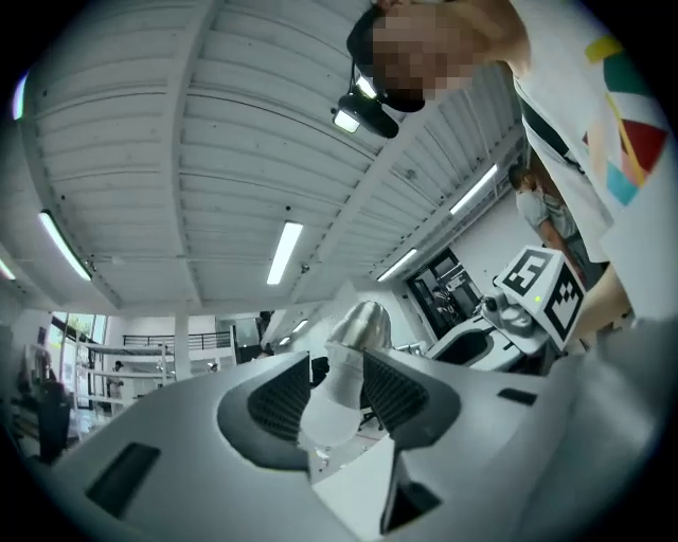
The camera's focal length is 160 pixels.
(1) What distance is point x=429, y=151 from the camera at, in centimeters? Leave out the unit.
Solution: 179.4
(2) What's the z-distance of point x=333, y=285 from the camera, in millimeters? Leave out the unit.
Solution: 4281
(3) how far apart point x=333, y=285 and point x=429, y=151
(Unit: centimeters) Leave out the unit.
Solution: 356.2
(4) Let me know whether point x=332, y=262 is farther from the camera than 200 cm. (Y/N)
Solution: Y.
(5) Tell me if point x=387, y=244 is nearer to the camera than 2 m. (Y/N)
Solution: N.
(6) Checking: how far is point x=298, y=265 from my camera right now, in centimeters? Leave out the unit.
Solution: 299.0
